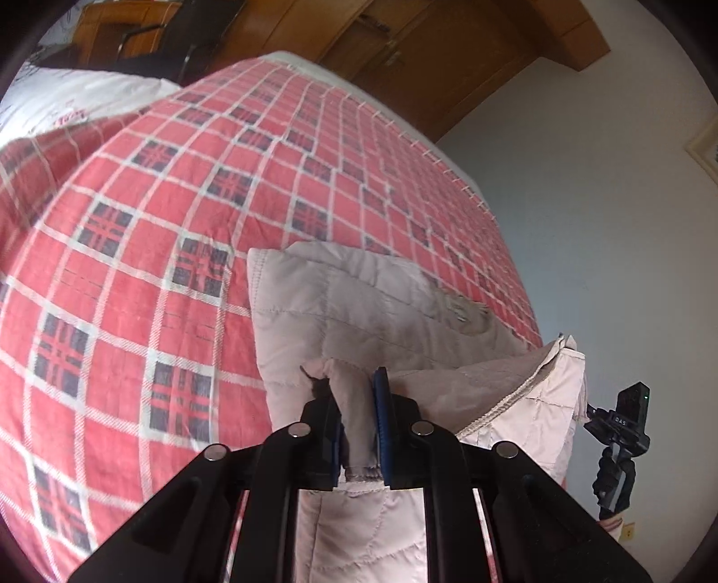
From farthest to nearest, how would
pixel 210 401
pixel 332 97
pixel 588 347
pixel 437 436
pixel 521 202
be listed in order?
pixel 521 202
pixel 588 347
pixel 332 97
pixel 210 401
pixel 437 436

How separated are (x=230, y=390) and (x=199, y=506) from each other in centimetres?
13.3

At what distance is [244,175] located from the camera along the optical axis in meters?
0.25

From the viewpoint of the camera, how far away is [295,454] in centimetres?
6.8

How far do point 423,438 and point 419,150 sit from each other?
833 mm

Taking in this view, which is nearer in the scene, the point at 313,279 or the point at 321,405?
the point at 321,405

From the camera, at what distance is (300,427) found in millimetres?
78

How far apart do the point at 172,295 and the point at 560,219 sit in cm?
159.3

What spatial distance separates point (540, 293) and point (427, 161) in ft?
2.91

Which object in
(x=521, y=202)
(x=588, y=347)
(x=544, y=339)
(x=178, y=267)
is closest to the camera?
(x=178, y=267)

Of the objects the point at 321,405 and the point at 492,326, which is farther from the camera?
the point at 492,326

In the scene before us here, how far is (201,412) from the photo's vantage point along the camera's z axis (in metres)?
0.15

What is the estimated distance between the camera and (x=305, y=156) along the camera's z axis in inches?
13.15

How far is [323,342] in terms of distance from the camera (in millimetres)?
180

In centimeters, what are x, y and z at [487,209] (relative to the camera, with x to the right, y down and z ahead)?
(47.6, -36.0, 89.9)

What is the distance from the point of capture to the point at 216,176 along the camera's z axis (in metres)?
0.23

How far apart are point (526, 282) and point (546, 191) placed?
584mm

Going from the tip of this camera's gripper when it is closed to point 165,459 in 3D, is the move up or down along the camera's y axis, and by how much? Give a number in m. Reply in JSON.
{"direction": "down", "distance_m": 0.059}

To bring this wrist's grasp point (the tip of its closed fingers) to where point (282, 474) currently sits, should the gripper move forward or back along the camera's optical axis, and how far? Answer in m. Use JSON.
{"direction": "back", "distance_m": 0.073}

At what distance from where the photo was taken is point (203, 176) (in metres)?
0.22

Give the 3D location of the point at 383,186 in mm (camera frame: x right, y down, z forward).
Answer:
(41, -203, 434)

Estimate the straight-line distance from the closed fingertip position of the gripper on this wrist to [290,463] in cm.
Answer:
7.1

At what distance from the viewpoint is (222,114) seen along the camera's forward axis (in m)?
0.28

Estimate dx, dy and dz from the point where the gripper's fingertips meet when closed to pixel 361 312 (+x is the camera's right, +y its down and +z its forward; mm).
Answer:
(2, -30, 82)

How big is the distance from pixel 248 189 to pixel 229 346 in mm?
166

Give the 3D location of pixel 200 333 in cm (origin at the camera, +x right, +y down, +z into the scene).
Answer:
(-11.0, 1.9, 16.9)
